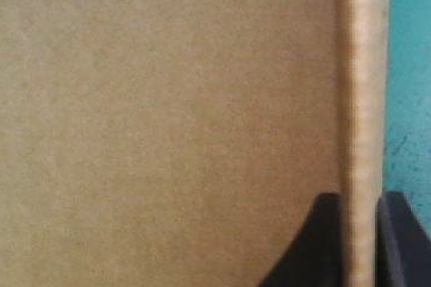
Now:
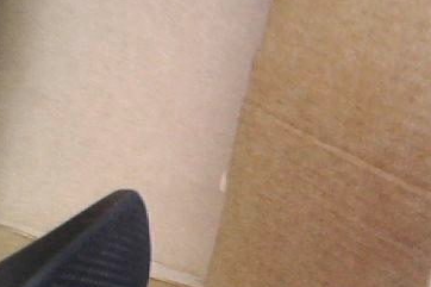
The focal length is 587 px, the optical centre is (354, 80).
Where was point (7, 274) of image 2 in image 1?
on the gripper
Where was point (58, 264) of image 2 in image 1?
on the gripper
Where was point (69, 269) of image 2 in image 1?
on the gripper
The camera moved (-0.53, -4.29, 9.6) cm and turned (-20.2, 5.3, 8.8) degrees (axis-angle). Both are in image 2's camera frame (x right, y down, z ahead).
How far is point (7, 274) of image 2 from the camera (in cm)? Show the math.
In image 1: it moves with the camera, so can't triangulate
Depth by eye ≈ 8.5 cm
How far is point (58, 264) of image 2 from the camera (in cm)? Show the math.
In image 1: it moves with the camera, so can't triangulate
Depth by eye ≈ 8.9 cm
